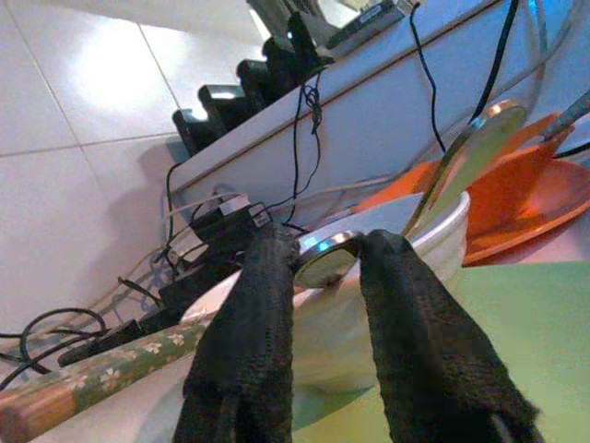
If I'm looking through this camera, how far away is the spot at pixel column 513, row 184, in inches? About 11.4 inches.
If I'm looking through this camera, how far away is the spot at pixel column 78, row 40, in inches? About 28.3 inches.
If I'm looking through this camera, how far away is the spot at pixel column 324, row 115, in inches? About 22.6 inches.
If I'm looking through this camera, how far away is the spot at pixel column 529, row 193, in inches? About 12.2 inches.
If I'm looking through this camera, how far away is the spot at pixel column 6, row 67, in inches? About 23.6 inches.
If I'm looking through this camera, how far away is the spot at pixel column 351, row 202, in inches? About 22.8 inches.
